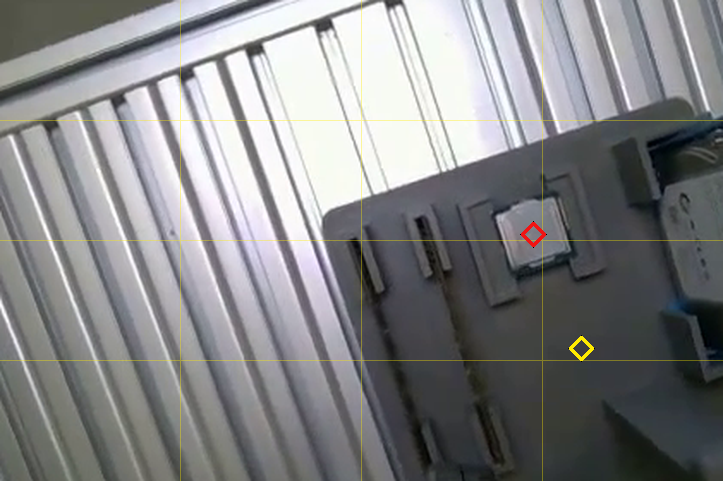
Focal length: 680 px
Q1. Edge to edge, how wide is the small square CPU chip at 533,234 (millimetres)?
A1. 33

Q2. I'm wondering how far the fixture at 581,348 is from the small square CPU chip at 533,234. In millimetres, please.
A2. 68

